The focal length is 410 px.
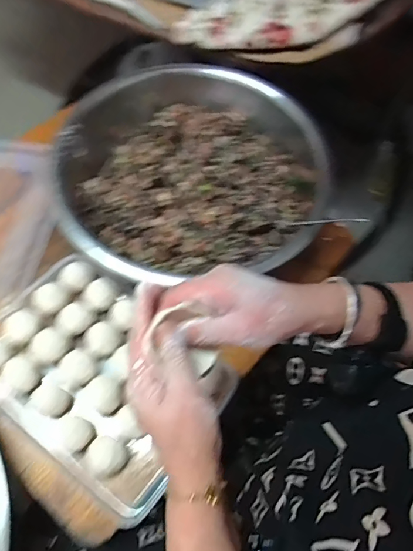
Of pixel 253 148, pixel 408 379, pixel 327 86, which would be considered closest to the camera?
pixel 408 379

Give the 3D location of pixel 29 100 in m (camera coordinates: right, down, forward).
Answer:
(-0.651, -0.642, 1.505)

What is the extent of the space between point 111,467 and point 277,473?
20.4 cm

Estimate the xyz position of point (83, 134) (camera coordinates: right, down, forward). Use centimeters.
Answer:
(-18.2, -20.8, 60.4)

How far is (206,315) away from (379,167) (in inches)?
44.64

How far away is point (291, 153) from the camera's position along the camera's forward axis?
679 millimetres

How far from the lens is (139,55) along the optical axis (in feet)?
4.375

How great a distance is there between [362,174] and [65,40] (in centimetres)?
105.0

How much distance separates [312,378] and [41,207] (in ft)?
1.623

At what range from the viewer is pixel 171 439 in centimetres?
30.8

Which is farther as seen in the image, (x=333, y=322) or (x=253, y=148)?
(x=253, y=148)

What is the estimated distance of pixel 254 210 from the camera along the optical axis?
0.561 metres

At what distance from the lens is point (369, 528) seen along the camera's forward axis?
0.811 feet

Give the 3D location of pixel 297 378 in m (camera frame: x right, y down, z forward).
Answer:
(0.136, 0.154, 0.608)

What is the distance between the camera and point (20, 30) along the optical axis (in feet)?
4.437

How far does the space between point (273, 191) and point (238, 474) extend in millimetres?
699

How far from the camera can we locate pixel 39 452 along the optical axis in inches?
20.01

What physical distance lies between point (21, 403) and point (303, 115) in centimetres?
56.2

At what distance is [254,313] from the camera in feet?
1.037

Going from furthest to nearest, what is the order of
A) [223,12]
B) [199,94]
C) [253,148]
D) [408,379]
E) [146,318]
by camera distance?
[223,12] → [199,94] → [253,148] → [408,379] → [146,318]

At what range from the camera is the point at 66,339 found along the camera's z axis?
559 mm

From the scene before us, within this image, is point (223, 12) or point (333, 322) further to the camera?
point (223, 12)

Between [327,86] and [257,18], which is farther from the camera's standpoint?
[327,86]
